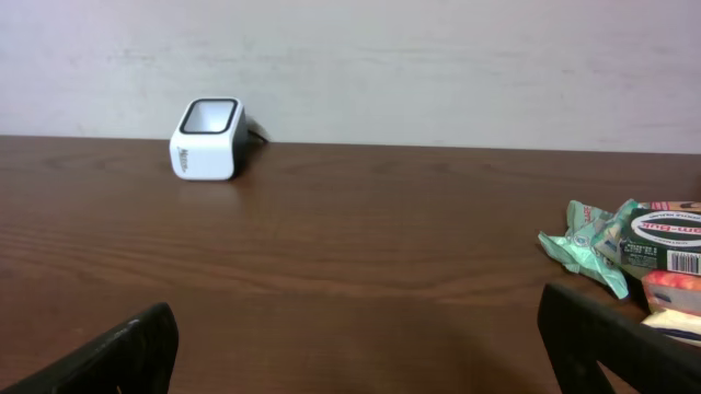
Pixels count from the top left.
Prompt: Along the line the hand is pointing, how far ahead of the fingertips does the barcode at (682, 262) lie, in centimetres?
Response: 15.5 centimetres.

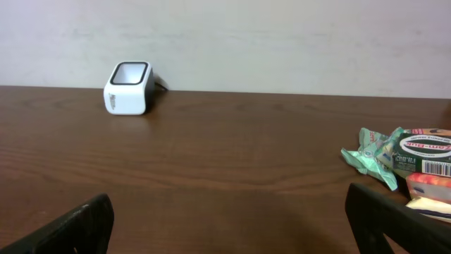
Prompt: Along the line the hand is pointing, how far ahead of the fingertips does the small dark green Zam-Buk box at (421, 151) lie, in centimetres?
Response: 18.2 centimetres.

